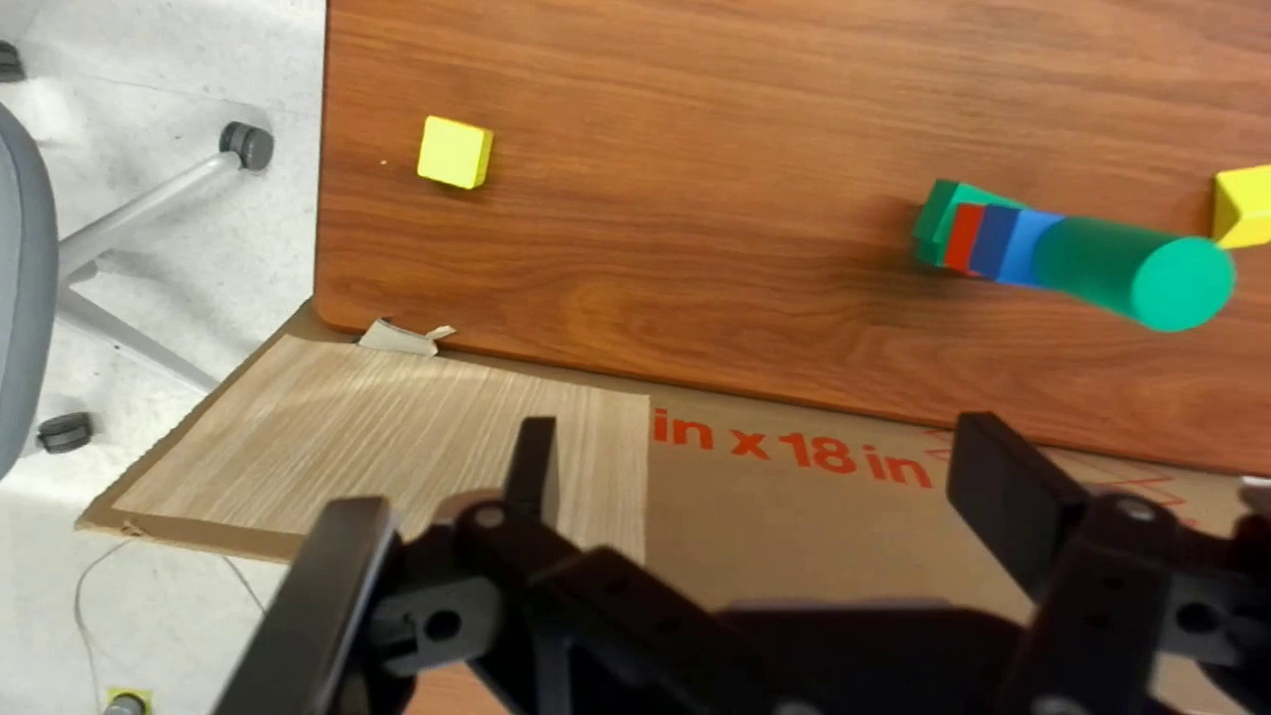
The span of the yellow block at (457, 142) from edge to edge is 35 mm.
Of the blue block at (1035, 221) and the green block at (950, 192), the one in front from the camera's view is the blue block.
